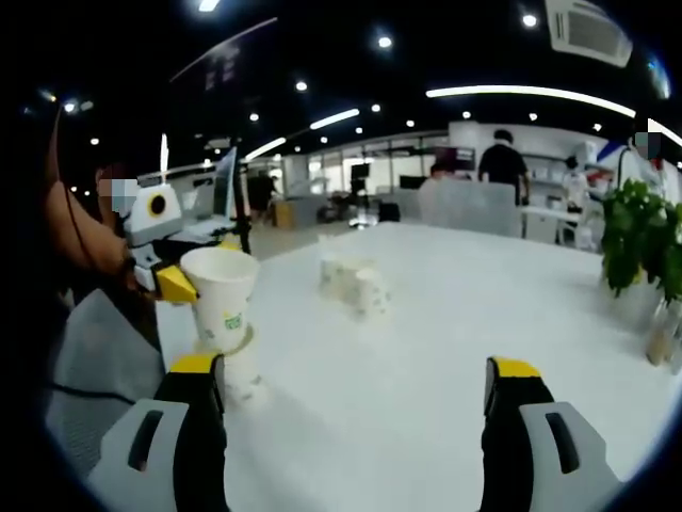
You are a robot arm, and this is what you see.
**At what distance from the camera does the surface at 476,409 appear? Reply in plain English.**
Looks like 182 mm.

**At what distance from the camera does the surface at 372,397 appear? Reply in plain English.**
Looks like 226 mm.

**At what distance from the camera does the surface at 333,187 appear? Reply in plain English.**
Looks like 5529 mm.

